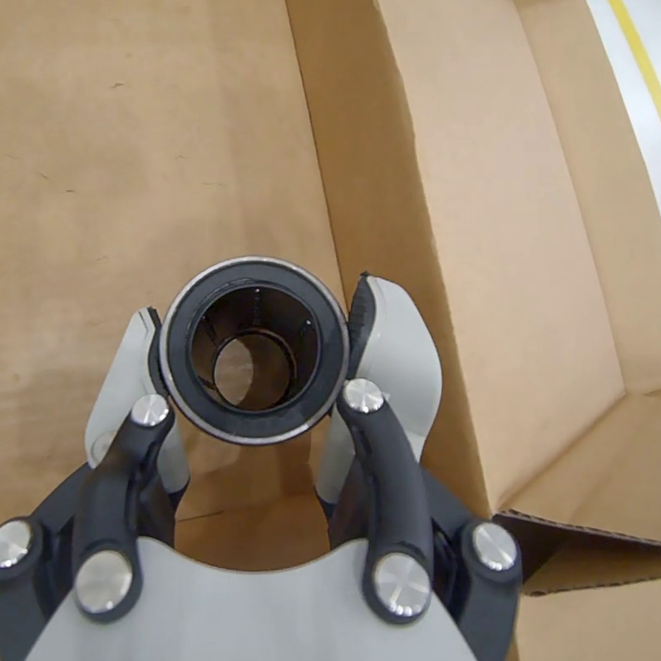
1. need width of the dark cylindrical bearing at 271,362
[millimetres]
50 mm.
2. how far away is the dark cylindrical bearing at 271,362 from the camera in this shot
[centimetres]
18.3 cm.
